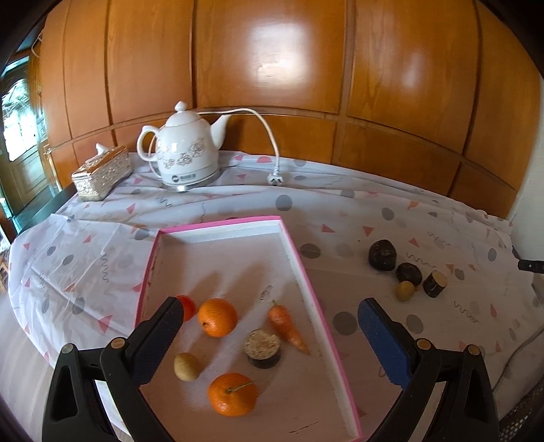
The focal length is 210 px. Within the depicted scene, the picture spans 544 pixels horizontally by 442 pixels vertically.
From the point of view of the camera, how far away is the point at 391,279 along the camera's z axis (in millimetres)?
266

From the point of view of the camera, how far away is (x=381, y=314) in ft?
0.28

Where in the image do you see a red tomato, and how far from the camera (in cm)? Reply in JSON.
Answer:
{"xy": [189, 306], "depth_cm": 20.1}

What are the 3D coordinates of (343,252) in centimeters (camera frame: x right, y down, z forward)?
(11.1, 2.4, 30.4)

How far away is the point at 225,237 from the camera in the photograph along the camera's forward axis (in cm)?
31.1

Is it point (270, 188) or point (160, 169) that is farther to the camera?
point (160, 169)

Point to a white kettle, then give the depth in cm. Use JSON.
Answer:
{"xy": [185, 153], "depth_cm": 38.4}

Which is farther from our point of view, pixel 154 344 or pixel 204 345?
pixel 204 345

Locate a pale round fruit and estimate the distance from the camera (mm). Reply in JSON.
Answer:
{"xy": [186, 367], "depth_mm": 149}

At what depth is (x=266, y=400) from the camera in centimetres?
14.8

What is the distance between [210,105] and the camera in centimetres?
45.8

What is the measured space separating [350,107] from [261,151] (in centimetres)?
25.7

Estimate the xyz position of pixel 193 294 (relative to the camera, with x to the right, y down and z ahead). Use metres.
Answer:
(-0.092, 0.070, 0.234)

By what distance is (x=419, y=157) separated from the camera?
1.396 ft

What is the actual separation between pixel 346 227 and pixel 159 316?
0.33m

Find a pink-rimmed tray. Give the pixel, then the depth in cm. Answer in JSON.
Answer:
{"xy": [221, 225], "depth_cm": 30.0}

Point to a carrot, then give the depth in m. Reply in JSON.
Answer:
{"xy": [285, 324], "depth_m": 0.194}

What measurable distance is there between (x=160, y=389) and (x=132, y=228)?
0.28 meters

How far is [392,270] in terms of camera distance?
280 mm

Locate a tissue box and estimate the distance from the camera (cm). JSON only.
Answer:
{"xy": [101, 171], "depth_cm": 40.3}

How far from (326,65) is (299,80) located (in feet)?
0.25

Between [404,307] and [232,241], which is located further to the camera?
[232,241]

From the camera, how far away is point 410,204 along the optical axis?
1.260 ft
